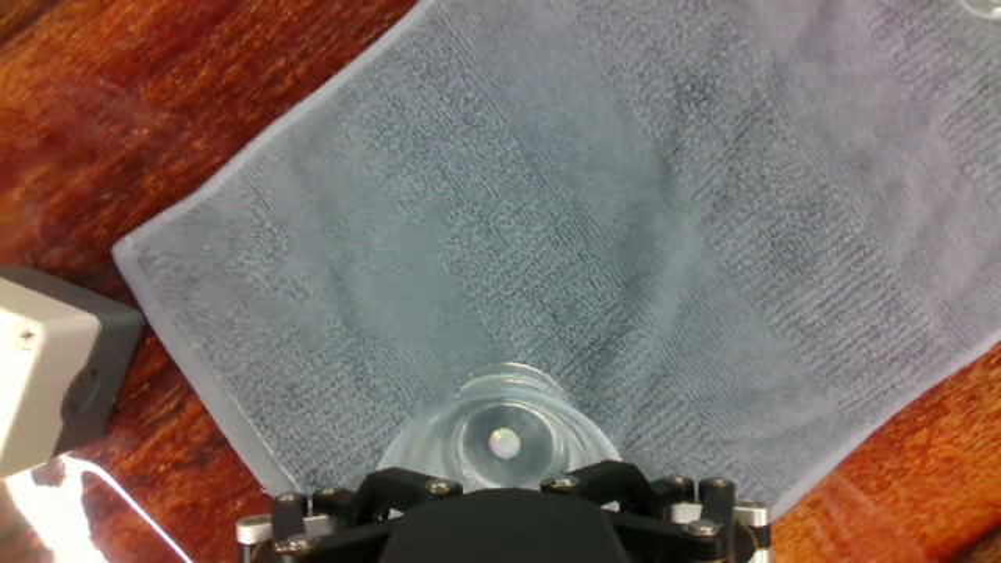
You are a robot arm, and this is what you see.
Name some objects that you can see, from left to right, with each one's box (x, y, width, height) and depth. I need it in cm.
- white and gray box: [0, 266, 145, 211]; 31.0 cm
- gray towel: [116, 0, 885, 513]; 36.3 cm

